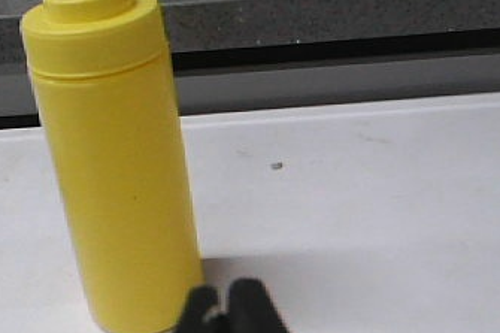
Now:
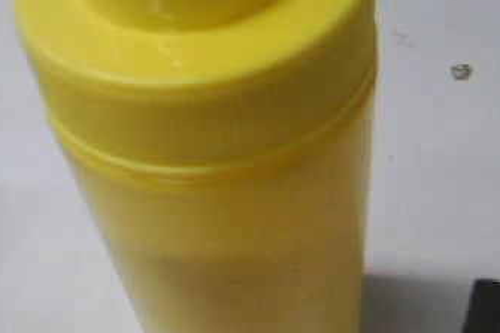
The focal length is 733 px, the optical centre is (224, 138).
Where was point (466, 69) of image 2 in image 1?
[280, 164]
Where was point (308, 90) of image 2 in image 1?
[130, 40]
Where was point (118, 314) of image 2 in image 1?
[58, 292]
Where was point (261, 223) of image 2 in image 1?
[119, 106]
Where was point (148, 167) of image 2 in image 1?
[72, 74]
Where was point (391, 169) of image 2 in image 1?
[232, 212]
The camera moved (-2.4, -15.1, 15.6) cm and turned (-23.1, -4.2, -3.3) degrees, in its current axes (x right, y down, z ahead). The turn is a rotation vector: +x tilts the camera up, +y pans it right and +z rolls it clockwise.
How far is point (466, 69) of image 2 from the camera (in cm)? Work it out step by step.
Same point in image 1: (280, 164)
Lens distortion: small
Without the rotation = (280, 164) rotated by (23.1, 4.2, 3.3) degrees = (348, -140)
Disparity in y = -140 - 69 = -209 px
Pixels from centre = -140 - 138 = -278 px
Depth = (focal length × move down - pixels from centre × move ahead) / disparity = (733 × (-15.1) - (-278) × 15.6) / (-209) = (-11068.3 - (-4336.8)) / (-209) = -6731.5 / (-209) = 32.2 cm
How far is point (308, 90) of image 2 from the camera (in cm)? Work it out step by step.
Same point in image 1: (130, 40)
Lens distortion: small
Without the rotation = (130, 40) rotated by (23.1, 4.2, 3.3) degrees = (191, -300)
Disparity in y = -300 - 90 = -390 px
Pixels from centre = -300 - 138 = -438 px
Depth = (focal length × move down - pixels from centre × move ahead) / disparity = (733 × (-15.1) - (-438) × 15.6) / (-390) = (-11068.3 - (-6832.8)) / (-390) = -4235.5 / (-390) = 10.9 cm
